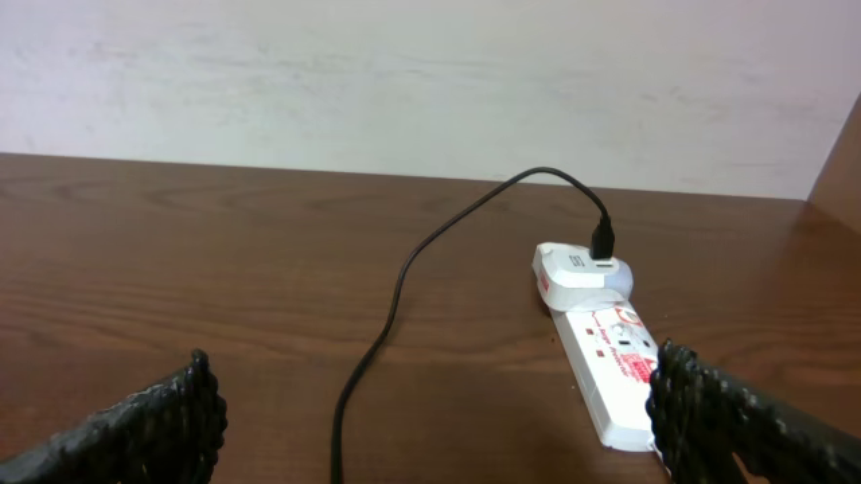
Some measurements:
Suppose the image were accidentally flipped left-to-right. On which side of centre would the socket then be, right or left? left
If a scanner read this picture from top to bottom, which of the white adapter or the socket would get scanned first? the white adapter
Is more or less of the white adapter found on the photo's right half than on its left half? more
In photo terms, if a rope tied to the white adapter is pulled rightwards, does the white adapter move toward the centre or away from the centre? away from the centre
